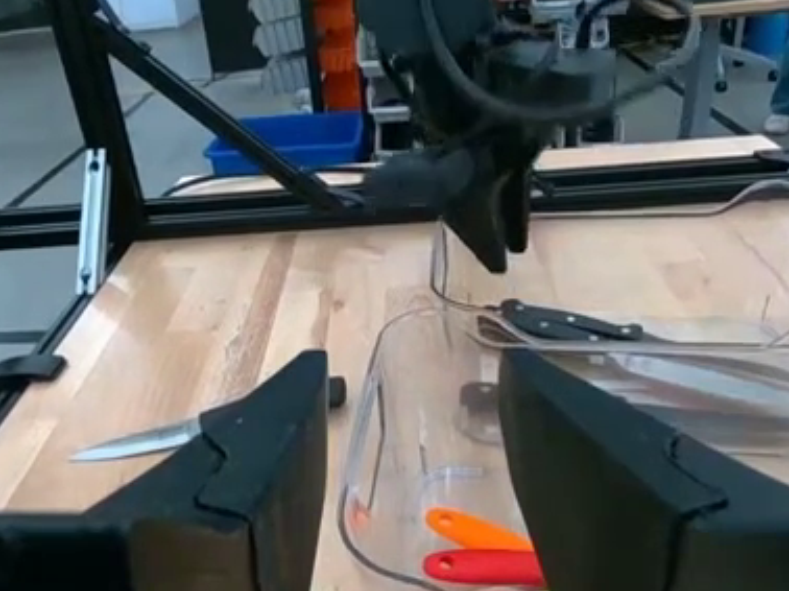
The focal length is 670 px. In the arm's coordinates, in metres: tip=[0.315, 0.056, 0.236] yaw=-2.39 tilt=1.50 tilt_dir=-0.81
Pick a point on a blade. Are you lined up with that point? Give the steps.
Blade: at (163, 437)
Where the gripper would land if lowered straight down: below the image
Error right in the image ≈ -0.166 m
Error up in the image ≈ 0.277 m
Image right, in the arm's axes = (cos(yaw), sin(yaw)) = (cos(-2.39), sin(-2.39)) = (-0.731, -0.683)
Image up, in the arm's axes = (-sin(yaw), cos(yaw)) = (0.683, -0.731)
Move = error right · image right + error up · image up = -0.166 · (-0.731, -0.683) + 0.277 · (0.683, -0.731) = (0.311, -0.089) m
New position = tip + move = (0.315, 0.056) + (0.311, -0.089) = (0.626, -0.033) m
Length of the move = √(0.311² + (-0.089)²) = 0.323 m
Lined up (within 0.02 m)? 0.323 ≥ 0.02, so no
